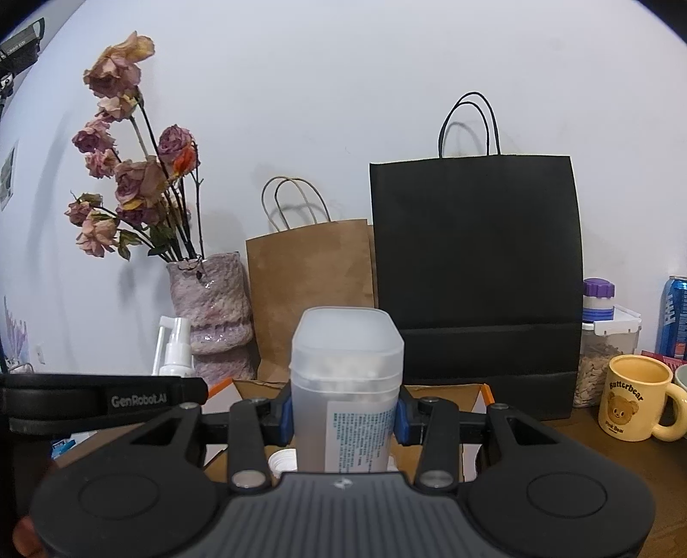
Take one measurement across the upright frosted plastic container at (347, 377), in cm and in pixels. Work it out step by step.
Actual size ≈ 3.6 cm
Opposite edges: (291, 388), (399, 391)
Apparent size = sqrt((399 - 291)^2 + (391 - 388)^2) = 108 px
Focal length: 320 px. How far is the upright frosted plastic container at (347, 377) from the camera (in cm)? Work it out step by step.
Distance from the camera = focal length * actual size / apparent size = 320 * 3.6 / 108 = 10.7 cm
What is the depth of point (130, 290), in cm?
66.1
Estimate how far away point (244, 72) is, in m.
0.469
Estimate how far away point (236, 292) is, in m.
0.480
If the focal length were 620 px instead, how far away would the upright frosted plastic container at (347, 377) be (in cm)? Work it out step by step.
Distance from the camera = focal length * actual size / apparent size = 620 * 3.6 / 108 = 20.7 cm
